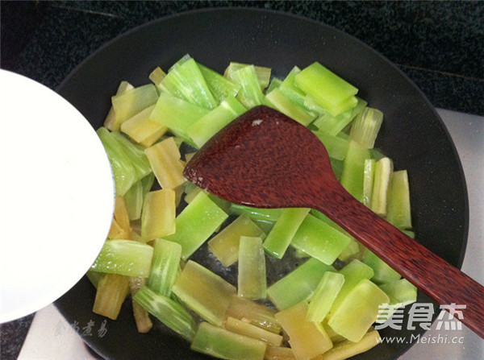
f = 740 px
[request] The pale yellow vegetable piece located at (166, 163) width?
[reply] 21 mm
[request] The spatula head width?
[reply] 72 mm
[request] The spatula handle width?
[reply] 22 mm
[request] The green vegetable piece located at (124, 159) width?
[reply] 26 mm
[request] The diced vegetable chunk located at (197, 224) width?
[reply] 27 mm
